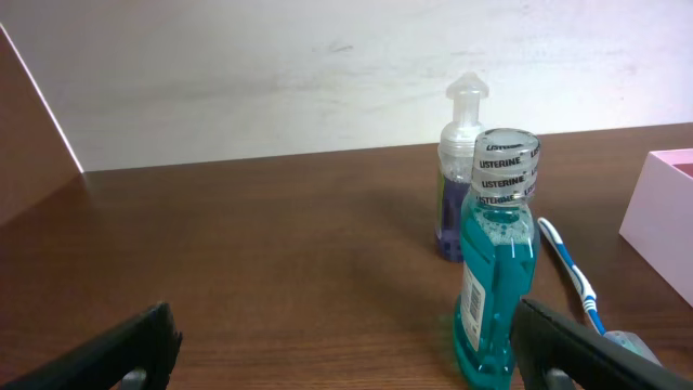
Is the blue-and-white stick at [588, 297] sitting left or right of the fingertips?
right
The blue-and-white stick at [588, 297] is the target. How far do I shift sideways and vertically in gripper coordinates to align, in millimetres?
200 to the right, 130 down
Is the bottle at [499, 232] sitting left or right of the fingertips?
right
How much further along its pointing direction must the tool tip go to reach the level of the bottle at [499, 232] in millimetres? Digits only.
86
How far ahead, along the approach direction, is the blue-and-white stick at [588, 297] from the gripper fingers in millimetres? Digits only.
151
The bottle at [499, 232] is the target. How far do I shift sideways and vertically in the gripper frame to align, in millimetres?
81 to the right, 26 down
